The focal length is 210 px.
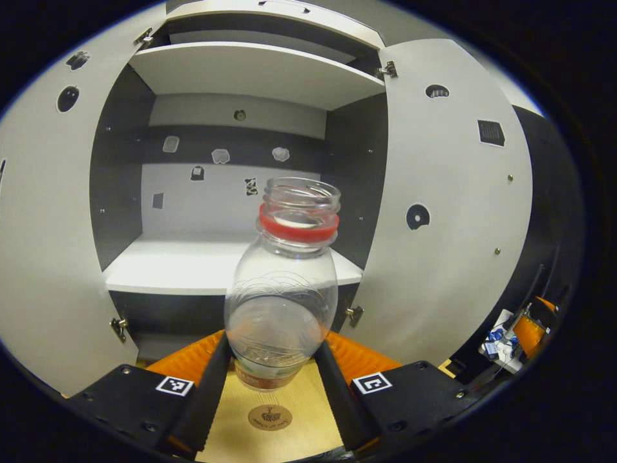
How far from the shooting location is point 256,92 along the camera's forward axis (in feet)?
1.35

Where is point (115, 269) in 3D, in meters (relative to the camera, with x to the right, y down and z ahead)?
(-0.307, 0.071, 0.216)

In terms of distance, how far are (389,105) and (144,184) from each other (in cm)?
59.3

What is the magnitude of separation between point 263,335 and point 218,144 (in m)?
0.52

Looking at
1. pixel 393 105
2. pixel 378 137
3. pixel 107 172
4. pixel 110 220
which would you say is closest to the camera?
pixel 107 172

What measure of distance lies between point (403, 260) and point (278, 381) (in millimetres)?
264

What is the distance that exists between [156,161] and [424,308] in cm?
65.6

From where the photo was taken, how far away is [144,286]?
20.9cm

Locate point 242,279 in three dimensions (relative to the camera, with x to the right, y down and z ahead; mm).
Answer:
(-30, 25, 89)

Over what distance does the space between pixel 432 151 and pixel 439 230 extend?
128 millimetres

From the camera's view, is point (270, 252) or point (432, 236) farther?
point (432, 236)

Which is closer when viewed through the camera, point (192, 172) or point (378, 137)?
point (378, 137)

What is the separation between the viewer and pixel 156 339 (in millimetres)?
280

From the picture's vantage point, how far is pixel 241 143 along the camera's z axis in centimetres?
46.8

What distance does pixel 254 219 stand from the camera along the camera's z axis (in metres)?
0.55

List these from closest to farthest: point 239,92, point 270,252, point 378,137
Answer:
point 270,252, point 378,137, point 239,92

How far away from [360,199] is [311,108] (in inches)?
13.95

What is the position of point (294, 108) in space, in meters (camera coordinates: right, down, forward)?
(-0.024, -0.393, 0.487)

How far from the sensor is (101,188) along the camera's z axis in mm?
190

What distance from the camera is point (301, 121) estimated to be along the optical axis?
0.51 meters

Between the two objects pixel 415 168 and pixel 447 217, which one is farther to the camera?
pixel 415 168

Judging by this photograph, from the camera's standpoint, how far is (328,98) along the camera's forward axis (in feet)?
1.40

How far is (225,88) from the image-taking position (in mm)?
366
